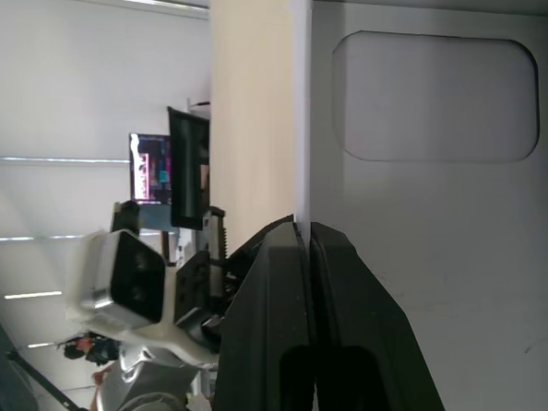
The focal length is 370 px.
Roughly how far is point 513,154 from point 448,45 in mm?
44

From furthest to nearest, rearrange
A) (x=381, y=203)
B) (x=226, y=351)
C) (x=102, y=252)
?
(x=102, y=252) → (x=381, y=203) → (x=226, y=351)

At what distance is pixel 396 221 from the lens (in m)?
0.119

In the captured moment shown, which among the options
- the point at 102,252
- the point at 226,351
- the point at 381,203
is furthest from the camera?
the point at 102,252

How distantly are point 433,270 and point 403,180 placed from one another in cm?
3.1

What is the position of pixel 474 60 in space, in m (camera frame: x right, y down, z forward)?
(0.071, -0.052, 0.129)

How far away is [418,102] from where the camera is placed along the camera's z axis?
4.91 inches

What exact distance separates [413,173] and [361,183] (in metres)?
0.019

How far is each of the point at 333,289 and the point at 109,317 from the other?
0.147 m

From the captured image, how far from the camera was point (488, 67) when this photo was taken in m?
0.129

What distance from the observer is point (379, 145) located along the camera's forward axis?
0.398ft

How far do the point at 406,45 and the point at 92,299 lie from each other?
0.561 ft

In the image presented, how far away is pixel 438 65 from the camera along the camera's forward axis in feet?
0.415

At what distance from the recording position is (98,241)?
19.1 centimetres

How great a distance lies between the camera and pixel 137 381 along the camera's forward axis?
26.3cm

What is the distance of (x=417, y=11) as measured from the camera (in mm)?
127

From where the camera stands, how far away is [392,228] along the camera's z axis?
0.119 metres

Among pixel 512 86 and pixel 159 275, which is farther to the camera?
pixel 159 275

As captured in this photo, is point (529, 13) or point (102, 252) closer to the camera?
point (529, 13)

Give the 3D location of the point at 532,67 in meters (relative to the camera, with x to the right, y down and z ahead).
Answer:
(0.094, -0.050, 0.132)

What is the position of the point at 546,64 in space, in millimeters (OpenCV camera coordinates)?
(99, -51, 132)

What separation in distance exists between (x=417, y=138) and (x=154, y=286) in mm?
145

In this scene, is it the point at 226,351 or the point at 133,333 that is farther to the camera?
the point at 133,333
